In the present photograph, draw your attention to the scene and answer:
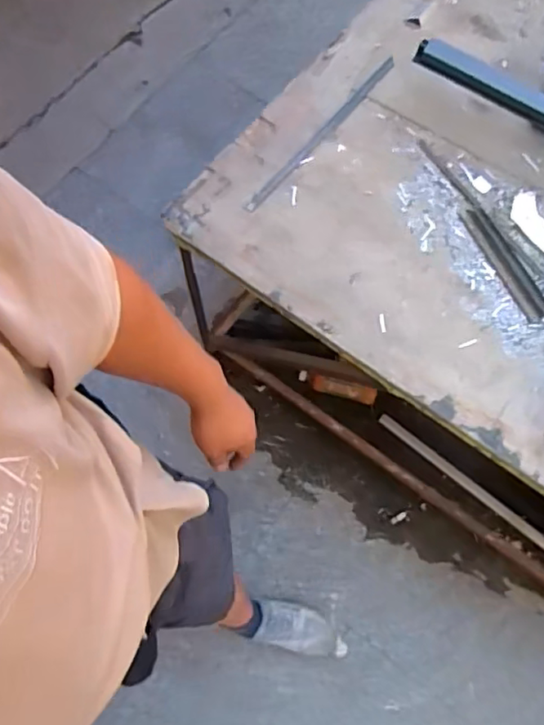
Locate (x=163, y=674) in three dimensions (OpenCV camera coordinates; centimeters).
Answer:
(-25.6, 73.9, 137.4)

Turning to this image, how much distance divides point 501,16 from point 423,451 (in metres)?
1.00

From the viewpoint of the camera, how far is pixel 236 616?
47.81 inches

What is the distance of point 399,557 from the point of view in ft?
4.82

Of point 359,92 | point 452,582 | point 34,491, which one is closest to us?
point 34,491

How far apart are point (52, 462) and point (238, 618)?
1053mm

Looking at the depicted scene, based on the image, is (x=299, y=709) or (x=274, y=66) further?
(x=274, y=66)

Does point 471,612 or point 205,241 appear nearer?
point 205,241

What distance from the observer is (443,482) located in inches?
60.12

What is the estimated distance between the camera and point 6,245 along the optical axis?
255 mm

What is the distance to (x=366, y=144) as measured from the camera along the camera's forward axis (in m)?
1.06

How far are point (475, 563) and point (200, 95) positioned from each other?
1.64 metres

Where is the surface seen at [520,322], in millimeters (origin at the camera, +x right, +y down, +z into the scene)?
(413, -66, 964)

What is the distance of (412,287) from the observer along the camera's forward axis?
96.6 centimetres

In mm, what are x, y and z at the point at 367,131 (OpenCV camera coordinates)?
(175, -424, 1068)

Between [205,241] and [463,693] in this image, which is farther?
[463,693]

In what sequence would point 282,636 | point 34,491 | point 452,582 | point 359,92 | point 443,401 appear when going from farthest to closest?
point 452,582 → point 282,636 → point 359,92 → point 443,401 → point 34,491

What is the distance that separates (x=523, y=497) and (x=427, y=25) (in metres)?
1.11

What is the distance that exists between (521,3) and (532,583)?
4.287 feet

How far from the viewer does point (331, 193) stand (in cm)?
102.0

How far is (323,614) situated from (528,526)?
564 mm

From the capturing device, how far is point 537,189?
1045 millimetres

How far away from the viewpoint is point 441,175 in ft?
3.46
